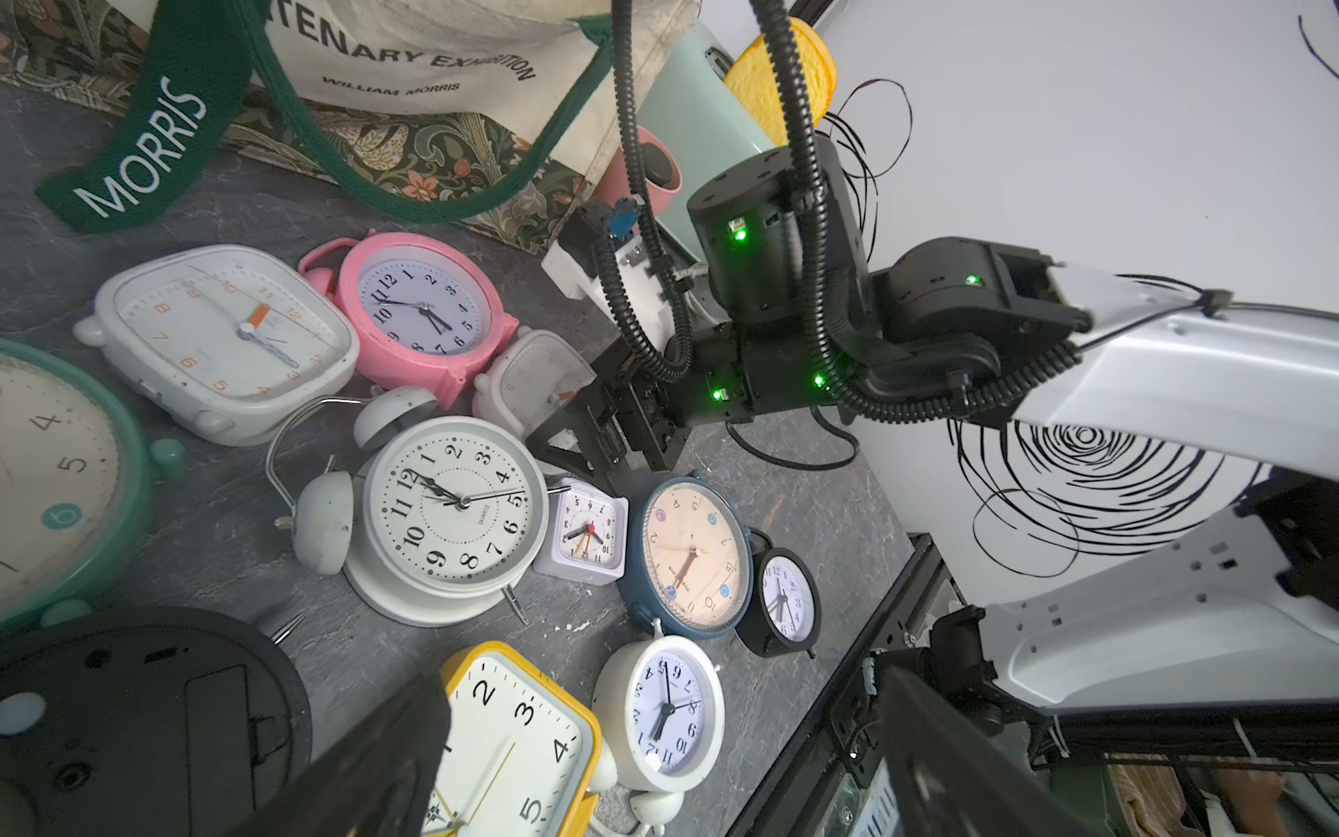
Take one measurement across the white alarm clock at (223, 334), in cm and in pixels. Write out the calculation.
Actual size ≈ 9.5 cm
Opposite edges: (162, 406), (284, 264)
Apparent size = √((284 - 162)² + (406 - 264)²) = 187 px
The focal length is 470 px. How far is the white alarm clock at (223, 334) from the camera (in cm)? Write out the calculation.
Distance = focal length × actual size / apparent size = 470 × 9.5 / 187 = 23.9 cm
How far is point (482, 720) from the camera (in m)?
0.253
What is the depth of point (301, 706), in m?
0.194
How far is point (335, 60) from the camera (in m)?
0.244
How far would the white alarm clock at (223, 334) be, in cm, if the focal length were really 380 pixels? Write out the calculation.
Distance = focal length × actual size / apparent size = 380 × 9.5 / 187 = 19.3 cm
